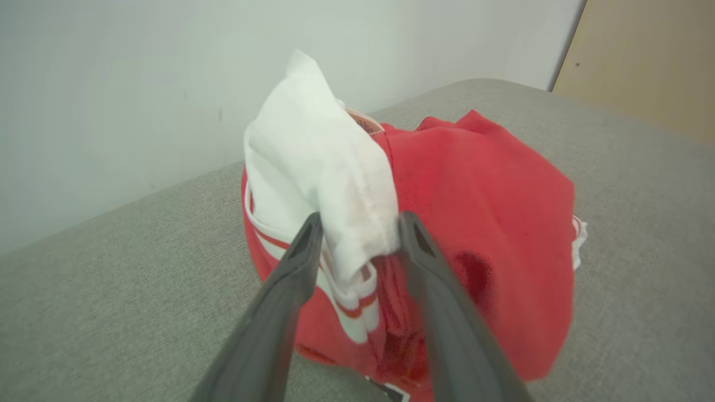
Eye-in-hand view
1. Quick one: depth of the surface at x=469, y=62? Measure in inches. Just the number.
26.9
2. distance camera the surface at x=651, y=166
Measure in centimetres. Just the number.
27.9
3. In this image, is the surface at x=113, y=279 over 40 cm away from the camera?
no
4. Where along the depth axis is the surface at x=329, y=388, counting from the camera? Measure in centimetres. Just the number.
11.7
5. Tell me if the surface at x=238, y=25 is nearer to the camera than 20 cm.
no
